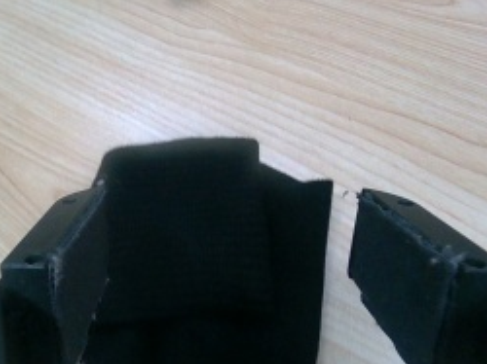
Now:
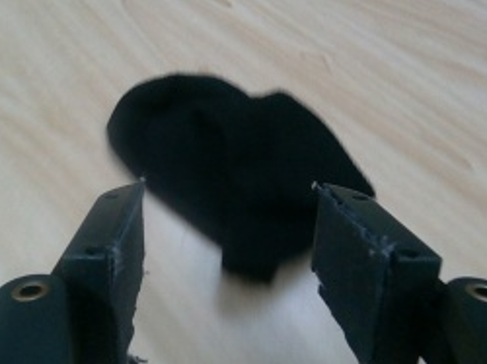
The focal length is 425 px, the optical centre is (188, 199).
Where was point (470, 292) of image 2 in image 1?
on the gripper
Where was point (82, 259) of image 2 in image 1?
on the gripper
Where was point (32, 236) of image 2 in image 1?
[30, 5]
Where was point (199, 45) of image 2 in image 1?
out of view
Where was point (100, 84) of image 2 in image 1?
out of view
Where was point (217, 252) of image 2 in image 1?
out of view
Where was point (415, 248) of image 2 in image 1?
on the gripper
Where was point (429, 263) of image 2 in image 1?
on the gripper
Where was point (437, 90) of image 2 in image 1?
out of view
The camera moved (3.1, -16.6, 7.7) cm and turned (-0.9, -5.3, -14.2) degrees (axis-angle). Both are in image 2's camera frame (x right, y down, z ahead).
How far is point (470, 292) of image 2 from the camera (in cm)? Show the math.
Match in image 1: it moves with the camera, so can't triangulate
Depth by eye ≈ 6.6 cm
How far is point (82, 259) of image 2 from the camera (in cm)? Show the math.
Match in image 1: it moves with the camera, so can't triangulate
Depth by eye ≈ 7.2 cm
